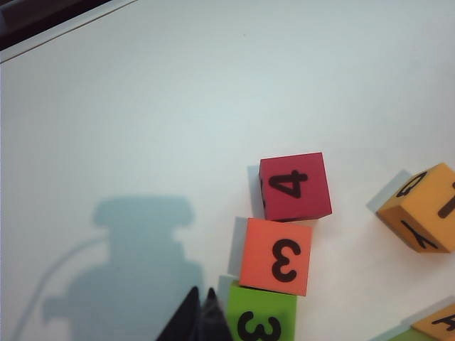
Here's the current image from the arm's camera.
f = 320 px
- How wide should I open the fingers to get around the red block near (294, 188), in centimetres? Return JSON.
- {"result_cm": 5.1}
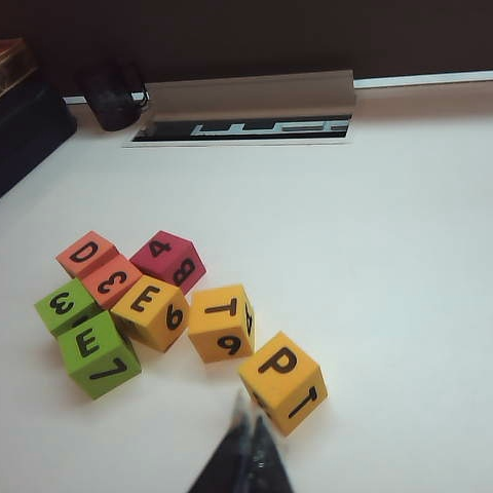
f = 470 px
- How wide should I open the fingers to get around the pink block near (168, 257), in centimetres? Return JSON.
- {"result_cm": 6.9}
